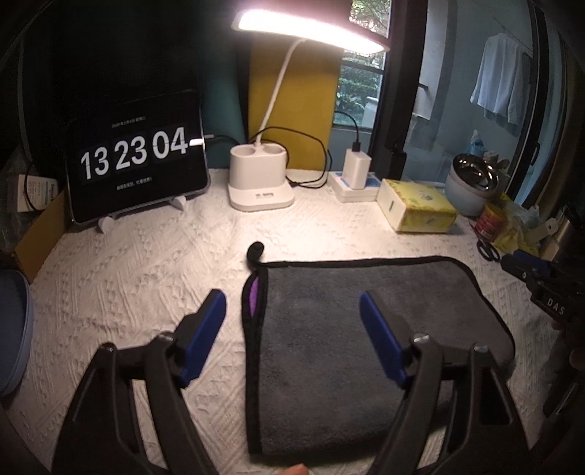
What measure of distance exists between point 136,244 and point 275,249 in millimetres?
187

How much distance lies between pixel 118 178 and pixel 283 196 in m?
0.271

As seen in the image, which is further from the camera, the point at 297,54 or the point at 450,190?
the point at 450,190

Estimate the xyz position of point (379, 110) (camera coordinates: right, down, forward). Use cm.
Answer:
(23.2, -32.7, 48.3)

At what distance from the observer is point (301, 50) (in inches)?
9.36

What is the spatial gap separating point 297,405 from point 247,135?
15.49 inches

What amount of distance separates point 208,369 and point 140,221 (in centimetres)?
24.3

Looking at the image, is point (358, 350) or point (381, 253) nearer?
point (358, 350)

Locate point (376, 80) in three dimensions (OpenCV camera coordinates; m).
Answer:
(0.853, -1.538, 1.712)

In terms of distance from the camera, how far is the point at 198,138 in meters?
0.317

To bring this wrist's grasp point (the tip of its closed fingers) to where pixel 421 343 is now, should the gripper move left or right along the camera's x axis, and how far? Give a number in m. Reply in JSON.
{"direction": "right", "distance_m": 0.049}

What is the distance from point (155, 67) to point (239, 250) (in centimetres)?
33.7

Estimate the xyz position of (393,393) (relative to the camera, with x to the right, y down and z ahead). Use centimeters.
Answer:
(8.3, 12.6, 13.2)

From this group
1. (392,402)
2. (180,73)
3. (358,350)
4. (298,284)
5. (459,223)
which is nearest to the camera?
(392,402)

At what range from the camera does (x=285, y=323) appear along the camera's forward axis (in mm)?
190

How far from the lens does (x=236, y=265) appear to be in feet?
0.811

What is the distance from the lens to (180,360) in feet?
0.213

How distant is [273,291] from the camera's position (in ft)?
0.712

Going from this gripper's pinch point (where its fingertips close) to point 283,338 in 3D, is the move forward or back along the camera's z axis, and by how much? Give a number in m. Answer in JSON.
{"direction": "forward", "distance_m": 0.047}

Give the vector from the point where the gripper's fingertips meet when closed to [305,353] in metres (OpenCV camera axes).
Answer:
(0.013, 0.064, 0.038)

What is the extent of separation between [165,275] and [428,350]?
0.813 feet

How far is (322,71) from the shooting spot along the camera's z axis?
0.866 feet

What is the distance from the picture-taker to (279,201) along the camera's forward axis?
339mm

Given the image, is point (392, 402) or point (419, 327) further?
point (419, 327)

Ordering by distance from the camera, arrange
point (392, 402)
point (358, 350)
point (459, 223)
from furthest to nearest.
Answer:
point (459, 223) → point (358, 350) → point (392, 402)

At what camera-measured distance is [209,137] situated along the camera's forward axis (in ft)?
1.091

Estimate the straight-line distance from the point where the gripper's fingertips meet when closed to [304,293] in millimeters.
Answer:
92
